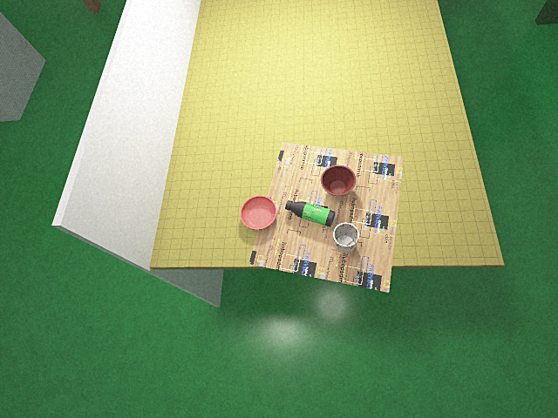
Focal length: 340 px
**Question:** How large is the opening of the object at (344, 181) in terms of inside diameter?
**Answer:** 9.9 cm

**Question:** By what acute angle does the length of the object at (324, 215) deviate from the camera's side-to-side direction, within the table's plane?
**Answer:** 22 deg

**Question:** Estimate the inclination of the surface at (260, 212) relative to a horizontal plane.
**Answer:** 0 deg

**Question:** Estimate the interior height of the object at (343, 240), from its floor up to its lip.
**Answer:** 8.3 cm

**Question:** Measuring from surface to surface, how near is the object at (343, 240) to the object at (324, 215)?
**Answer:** 3.1 cm

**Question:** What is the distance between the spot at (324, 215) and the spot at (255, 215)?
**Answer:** 22.8 cm

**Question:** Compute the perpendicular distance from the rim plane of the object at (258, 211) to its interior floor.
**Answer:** 2.6 cm

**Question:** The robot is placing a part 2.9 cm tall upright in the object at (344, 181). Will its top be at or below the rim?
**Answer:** yes

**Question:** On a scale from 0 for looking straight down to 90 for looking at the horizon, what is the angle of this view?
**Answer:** 26 deg

